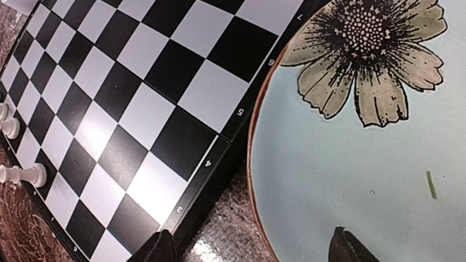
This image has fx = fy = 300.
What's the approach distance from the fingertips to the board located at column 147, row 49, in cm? Roughly 11.9 centimetres.
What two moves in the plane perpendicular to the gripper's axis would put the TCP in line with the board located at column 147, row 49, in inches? It's 2.7 inches left and 1.4 inches up.
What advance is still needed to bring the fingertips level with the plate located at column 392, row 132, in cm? About 5.9 centimetres.
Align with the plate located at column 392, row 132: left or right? Right, I think.
